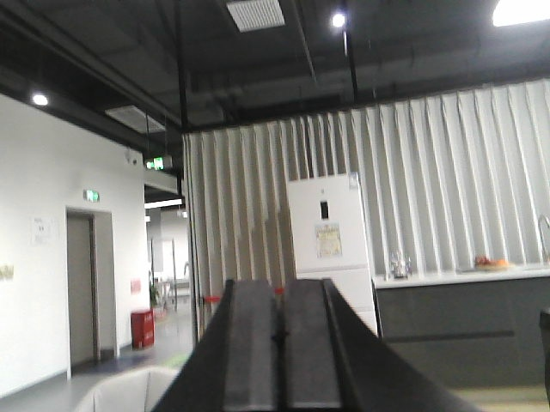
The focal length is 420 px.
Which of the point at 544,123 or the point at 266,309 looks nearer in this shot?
the point at 266,309

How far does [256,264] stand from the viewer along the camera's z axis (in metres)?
4.229

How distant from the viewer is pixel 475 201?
3749 millimetres

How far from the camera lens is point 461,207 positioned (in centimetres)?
376.7

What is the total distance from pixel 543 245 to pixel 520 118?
1.102m

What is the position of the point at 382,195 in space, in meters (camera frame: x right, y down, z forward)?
(1.035, -0.008, 3.959)

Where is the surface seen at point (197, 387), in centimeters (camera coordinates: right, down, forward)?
(-1.3, 3.4, 7.6)

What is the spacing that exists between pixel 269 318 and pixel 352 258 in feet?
10.695

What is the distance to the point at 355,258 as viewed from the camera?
10.686 ft

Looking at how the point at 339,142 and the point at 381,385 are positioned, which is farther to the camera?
the point at 339,142

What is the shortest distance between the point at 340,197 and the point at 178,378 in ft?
10.876

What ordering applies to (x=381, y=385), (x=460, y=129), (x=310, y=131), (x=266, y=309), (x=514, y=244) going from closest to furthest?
(x=381, y=385) < (x=266, y=309) < (x=514, y=244) < (x=460, y=129) < (x=310, y=131)

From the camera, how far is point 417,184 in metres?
3.906

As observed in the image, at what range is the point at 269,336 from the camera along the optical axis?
0.292ft

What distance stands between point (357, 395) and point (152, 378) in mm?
1388

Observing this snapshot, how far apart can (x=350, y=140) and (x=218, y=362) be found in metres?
4.177

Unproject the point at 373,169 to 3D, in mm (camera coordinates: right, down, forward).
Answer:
(960, -252, 4016)

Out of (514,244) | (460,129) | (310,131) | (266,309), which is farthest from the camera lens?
(310,131)

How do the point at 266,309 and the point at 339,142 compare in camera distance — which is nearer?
the point at 266,309

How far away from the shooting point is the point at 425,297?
3314 millimetres

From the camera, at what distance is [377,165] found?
4.013 m

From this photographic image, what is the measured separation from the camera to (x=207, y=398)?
7.4cm

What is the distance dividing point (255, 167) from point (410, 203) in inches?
61.36
